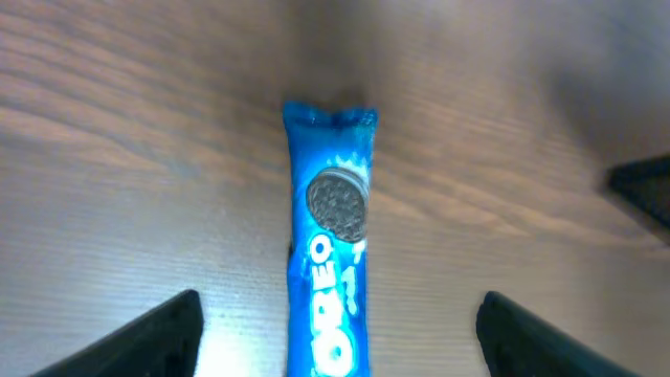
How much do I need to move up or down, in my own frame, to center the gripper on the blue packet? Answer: Up 0.4 in
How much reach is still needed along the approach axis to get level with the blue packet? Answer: 5.0 in
